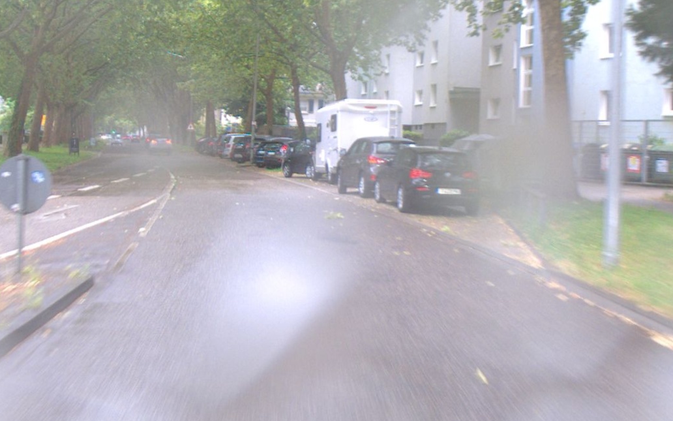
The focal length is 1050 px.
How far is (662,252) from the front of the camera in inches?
500

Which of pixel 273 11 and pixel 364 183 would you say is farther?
pixel 273 11

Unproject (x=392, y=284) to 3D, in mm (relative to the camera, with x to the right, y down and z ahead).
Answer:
(588, 732, 11155)

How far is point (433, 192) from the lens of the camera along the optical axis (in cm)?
2267

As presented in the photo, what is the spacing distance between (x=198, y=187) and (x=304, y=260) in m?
17.1

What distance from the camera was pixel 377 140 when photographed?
91.3 feet

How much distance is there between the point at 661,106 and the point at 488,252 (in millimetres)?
30370

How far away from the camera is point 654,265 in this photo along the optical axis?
11.2 meters

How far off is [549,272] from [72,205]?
1262 centimetres

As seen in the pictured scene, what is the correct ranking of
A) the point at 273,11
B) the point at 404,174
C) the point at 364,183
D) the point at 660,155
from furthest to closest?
the point at 273,11 → the point at 660,155 → the point at 364,183 → the point at 404,174

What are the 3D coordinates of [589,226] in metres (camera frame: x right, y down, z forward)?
(3.94, 0.22, 16.37)

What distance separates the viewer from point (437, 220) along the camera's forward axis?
773 inches

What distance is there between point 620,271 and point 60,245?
299 inches

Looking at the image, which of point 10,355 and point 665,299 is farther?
point 665,299

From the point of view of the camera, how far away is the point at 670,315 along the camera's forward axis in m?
8.86

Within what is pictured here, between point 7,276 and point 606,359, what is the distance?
6116 millimetres

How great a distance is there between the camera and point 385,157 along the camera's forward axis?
27921 mm

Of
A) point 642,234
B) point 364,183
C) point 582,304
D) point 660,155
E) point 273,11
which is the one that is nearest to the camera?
point 582,304

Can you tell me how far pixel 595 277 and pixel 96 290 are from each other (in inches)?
203

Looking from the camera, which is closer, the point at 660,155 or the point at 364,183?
the point at 364,183

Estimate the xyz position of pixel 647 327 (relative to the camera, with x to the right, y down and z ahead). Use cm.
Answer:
(260, 93, 886)

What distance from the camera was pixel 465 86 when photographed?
220 feet

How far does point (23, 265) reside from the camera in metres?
11.2
